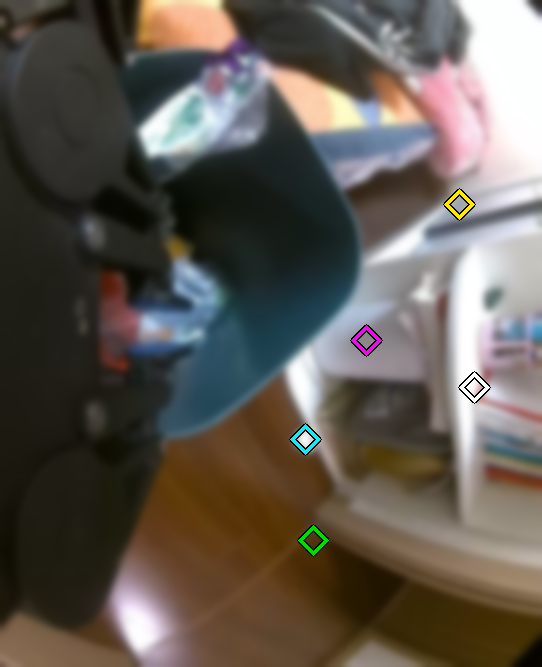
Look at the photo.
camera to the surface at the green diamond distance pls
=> 747 mm
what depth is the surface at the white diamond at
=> 422 mm
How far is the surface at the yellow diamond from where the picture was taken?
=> 1105 mm
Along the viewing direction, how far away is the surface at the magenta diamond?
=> 618 mm
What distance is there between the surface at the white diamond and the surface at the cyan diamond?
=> 435 mm
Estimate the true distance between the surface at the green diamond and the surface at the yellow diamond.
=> 1438 mm
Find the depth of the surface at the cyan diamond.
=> 734 mm
